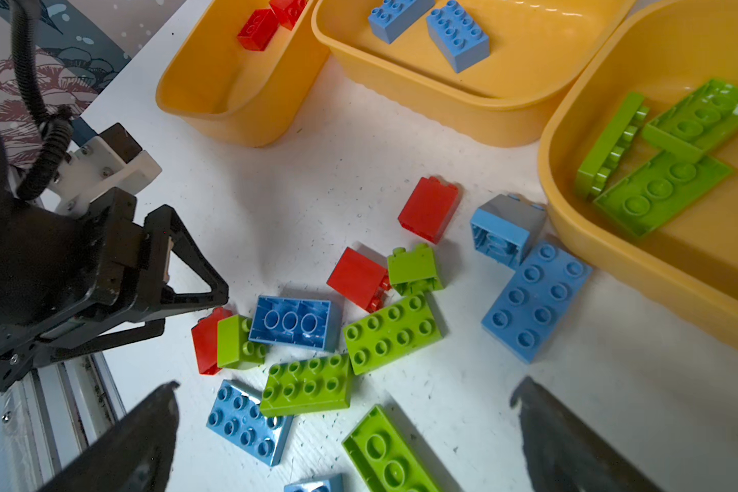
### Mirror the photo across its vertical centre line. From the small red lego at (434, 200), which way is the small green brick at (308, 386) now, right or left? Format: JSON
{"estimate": "right"}

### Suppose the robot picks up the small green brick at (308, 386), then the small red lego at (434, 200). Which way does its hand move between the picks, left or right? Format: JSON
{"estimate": "right"}

